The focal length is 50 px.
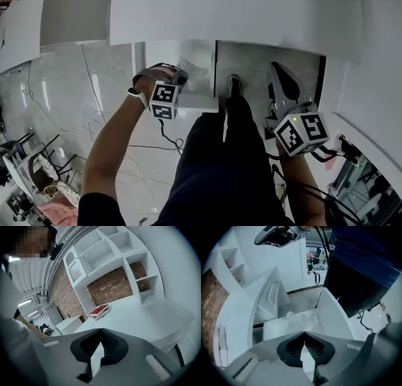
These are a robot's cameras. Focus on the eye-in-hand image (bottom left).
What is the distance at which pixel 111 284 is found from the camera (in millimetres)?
682

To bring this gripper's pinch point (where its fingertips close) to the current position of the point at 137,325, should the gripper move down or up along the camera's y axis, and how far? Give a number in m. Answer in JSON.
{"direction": "down", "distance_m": 0.074}

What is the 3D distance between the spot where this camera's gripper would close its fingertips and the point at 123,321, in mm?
293

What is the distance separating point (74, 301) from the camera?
1.122 meters

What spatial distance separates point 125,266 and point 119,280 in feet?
0.831

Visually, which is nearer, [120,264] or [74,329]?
[120,264]

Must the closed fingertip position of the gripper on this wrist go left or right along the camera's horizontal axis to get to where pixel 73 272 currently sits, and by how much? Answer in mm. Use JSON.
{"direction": "left", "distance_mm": 354}

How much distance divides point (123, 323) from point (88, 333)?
1.027ft

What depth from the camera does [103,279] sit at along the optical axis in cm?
68.8

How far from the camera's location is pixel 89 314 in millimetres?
712

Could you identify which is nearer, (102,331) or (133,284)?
(102,331)

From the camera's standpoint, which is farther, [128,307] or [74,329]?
[74,329]

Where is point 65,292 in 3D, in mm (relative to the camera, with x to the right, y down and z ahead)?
(-1034, -358, 1161)

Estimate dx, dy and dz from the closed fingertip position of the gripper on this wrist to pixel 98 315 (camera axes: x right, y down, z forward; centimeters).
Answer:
(-2.0, 5.6, 39.4)

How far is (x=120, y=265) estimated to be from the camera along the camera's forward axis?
0.450m

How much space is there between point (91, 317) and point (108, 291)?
474 millimetres

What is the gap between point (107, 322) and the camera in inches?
16.05

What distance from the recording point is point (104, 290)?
762 mm

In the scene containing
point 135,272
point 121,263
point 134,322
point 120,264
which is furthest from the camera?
point 135,272

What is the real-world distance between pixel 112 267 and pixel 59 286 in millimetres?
1728

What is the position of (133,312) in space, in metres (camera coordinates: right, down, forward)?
(0.279, 0.064, 0.362)

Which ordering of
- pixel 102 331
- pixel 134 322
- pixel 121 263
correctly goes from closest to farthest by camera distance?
pixel 102 331 < pixel 134 322 < pixel 121 263

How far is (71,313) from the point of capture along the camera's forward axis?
4.614 feet

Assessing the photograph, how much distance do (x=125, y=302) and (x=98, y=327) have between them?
46.3 centimetres

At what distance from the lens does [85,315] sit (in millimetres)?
1162

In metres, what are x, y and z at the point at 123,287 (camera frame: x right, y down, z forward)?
(0.327, -0.251, 0.638)

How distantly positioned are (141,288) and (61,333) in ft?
9.250
